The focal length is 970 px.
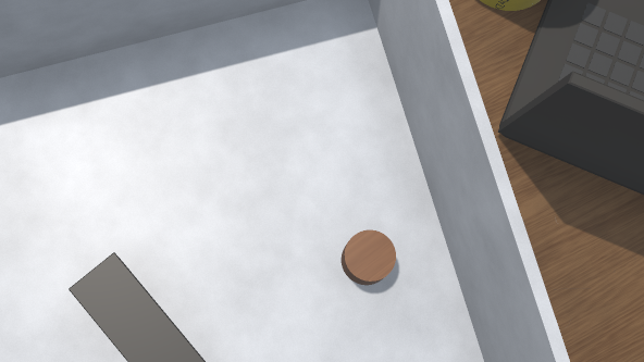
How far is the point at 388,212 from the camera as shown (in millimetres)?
763

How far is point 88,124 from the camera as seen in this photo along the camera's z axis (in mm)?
758

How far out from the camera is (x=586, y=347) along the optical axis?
755 mm

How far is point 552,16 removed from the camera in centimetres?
80.0

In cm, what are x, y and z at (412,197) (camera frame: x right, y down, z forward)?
(7.2, 1.3, 76.7)

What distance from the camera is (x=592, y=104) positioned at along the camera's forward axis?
60.4 centimetres

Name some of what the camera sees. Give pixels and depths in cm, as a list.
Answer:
- block [143,332]: 67.7 cm
- cylinder [368,257]: 72.7 cm

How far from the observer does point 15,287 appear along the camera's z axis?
0.726 meters

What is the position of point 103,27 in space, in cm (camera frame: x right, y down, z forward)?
(-16.4, -11.5, 72.8)

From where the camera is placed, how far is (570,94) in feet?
1.969

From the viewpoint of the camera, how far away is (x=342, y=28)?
2.601 feet
